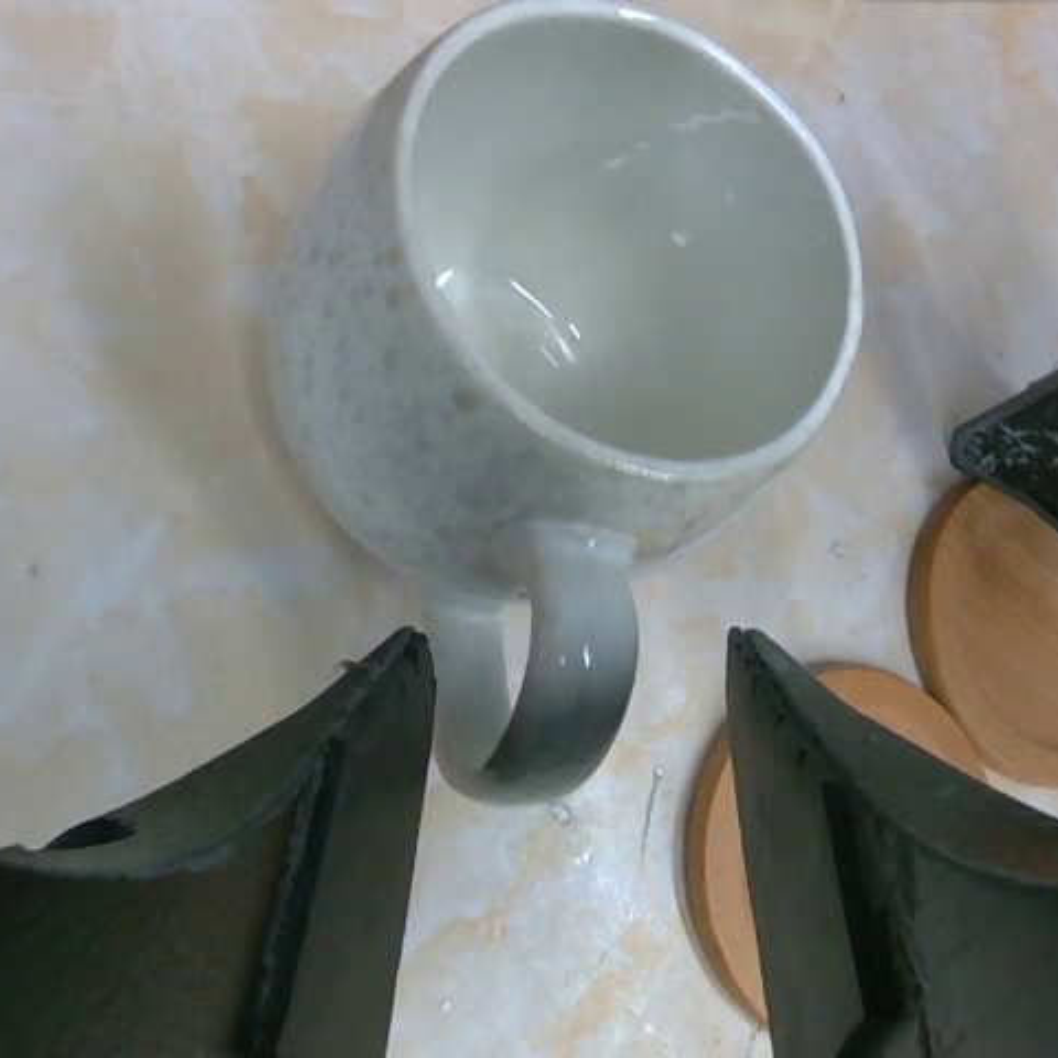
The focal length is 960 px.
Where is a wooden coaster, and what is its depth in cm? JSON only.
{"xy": [1032, 633], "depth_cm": 26.5}
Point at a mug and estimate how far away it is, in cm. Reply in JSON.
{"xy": [565, 318], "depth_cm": 18.6}
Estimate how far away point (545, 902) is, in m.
0.201
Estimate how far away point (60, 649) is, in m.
0.175
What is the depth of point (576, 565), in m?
0.135
